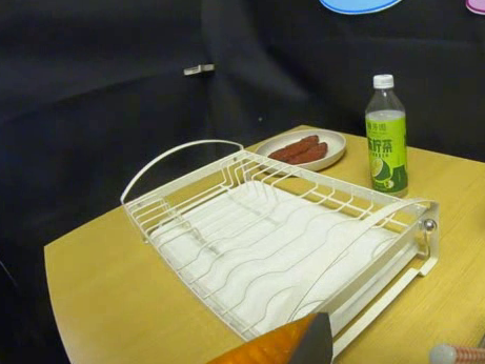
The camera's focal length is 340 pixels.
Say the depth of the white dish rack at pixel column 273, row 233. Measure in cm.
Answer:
The depth is 47.6 cm.
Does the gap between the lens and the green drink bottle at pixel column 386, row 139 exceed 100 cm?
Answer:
no
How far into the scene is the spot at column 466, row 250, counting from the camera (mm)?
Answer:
I'd estimate 332 mm.
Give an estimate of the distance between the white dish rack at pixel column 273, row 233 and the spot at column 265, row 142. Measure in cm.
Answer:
The distance is about 34.2 cm.
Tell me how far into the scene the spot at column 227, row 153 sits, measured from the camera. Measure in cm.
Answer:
Approximately 124.5 cm.
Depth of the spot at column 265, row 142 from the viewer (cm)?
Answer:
76.7 cm, roughly.
